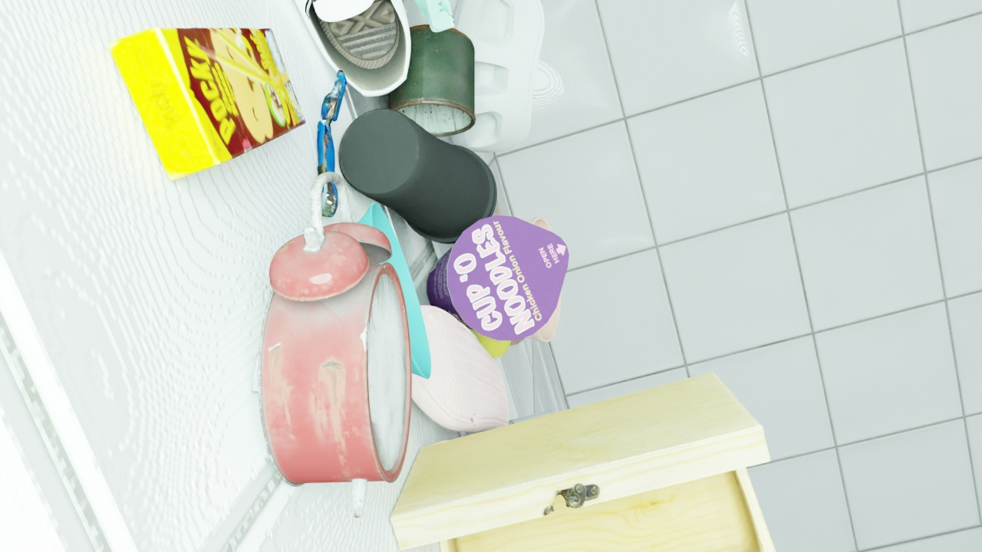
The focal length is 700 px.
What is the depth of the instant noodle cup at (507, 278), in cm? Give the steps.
Edge pixels: (429, 280), (564, 279)
Actual size across the view ≈ 14.2 cm
Size in the image = √((564 − 429)² + (280 − 279)²) = 135 px
Distance = focal length × actual size ÷ size in the image = 700 × 14.2 ÷ 135 = 73.6 cm
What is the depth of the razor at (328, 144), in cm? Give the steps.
Edge pixels: (338, 71), (327, 217)
Actual size across the view ≈ 11.0 cm
Size in the image = √((338 − 327)² + (217 − 71)²) = 146 px
Distance = focal length × actual size ÷ size in the image = 700 × 11.0 ÷ 146 = 52.7 cm
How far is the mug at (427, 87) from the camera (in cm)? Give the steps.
Edge pixels: (429, 25), (429, 132)
Actual size across the view ≈ 10.6 cm
Size in the image = 132 − 25 = 107 px
Distance = focal length × actual size ÷ size in the image = 700 × 10.6 ÷ 107 = 69.3 cm
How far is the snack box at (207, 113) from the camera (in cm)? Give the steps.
Edge pixels: (137, 109), (278, 54)
Actual size across the view ≈ 7.8 cm
Size in the image = √((278 − 137)² + (109 − 54)²) = 151 px
Distance = focal length × actual size ÷ size in the image = 700 × 7.8 ÷ 151 = 36.2 cm
